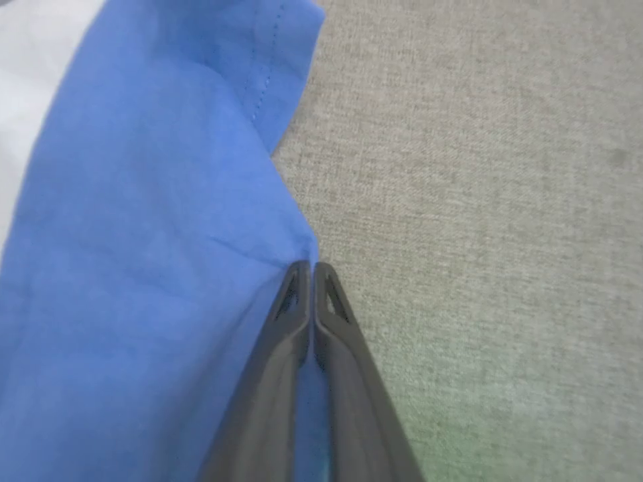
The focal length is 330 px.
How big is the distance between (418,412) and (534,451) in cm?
3.3

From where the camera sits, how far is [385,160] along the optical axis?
0.11 m

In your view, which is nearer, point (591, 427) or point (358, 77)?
point (591, 427)

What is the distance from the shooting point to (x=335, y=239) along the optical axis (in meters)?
0.10

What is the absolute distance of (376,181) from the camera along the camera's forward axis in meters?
0.11

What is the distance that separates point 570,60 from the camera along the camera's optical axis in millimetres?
125

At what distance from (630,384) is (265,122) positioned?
0.14 m

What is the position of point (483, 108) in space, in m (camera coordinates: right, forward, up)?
(0.056, 0.118, 0.046)

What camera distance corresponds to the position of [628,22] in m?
0.13

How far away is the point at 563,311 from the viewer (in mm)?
102

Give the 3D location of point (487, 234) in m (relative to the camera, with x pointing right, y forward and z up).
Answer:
(0.052, 0.107, 0.002)

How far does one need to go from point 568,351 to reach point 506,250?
0.03 metres

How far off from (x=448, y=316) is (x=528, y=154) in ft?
0.20

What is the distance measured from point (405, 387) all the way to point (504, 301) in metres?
0.04

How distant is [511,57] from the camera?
0.12 meters

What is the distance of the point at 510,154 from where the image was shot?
0.374 ft

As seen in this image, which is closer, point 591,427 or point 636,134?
point 591,427

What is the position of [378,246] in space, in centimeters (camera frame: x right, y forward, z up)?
(1.8, 10.5, -0.2)

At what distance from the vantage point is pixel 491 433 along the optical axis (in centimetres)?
9.4

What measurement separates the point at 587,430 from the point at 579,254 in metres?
0.05
